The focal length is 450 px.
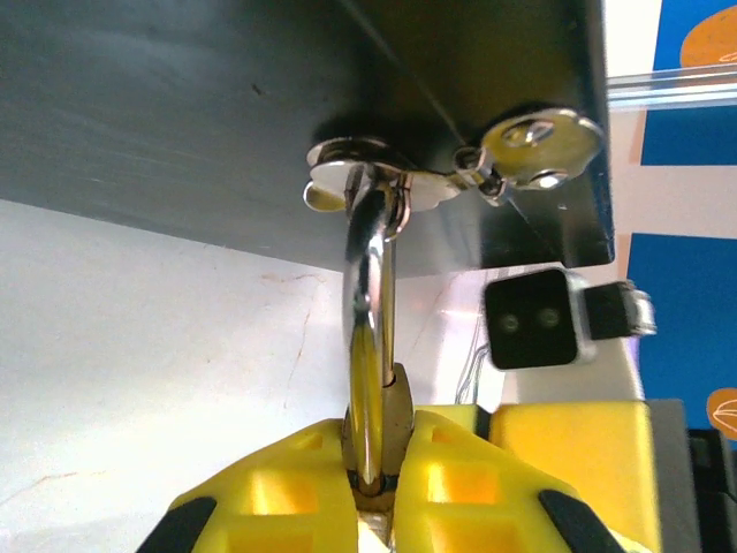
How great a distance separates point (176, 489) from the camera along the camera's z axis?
150 mm

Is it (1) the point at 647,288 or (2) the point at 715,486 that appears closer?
(2) the point at 715,486

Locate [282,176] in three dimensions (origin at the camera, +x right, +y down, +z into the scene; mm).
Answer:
(-15, -17, 79)

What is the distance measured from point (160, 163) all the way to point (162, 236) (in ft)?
0.207

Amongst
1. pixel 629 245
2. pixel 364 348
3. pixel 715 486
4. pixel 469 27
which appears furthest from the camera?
pixel 629 245

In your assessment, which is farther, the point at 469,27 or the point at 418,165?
the point at 418,165

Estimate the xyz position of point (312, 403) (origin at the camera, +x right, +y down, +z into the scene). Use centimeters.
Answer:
(-2.7, 6.1, 21.5)

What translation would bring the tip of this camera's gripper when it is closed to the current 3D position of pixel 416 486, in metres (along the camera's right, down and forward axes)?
(0.005, -0.004, -0.027)

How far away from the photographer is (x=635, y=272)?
636 millimetres

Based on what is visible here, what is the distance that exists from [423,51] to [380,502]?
6.6cm

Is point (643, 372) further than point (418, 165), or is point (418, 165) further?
point (643, 372)

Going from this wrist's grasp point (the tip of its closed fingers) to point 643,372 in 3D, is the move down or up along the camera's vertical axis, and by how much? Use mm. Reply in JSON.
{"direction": "down", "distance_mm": 93}

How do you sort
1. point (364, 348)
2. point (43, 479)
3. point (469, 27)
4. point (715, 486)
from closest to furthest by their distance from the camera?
point (469, 27) < point (364, 348) < point (43, 479) < point (715, 486)

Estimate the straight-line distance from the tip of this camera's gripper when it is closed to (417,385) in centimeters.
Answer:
24.1

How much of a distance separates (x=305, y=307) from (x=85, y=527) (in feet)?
0.354

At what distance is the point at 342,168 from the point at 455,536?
0.172ft

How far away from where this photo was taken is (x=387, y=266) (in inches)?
2.53

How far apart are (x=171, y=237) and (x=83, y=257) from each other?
27 mm

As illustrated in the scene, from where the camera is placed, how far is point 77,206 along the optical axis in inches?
4.10

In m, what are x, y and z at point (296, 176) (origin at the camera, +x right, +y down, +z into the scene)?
(-0.013, -0.017, 0.078)

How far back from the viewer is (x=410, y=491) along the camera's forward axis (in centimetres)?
6.4

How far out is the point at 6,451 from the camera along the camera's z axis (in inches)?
4.17

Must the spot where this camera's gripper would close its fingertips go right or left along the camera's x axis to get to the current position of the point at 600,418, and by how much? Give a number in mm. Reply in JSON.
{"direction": "right", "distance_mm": 55}

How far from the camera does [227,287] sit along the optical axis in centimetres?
16.0

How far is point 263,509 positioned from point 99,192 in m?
0.074

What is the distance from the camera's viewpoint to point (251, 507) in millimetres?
62

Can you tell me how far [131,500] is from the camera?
136mm
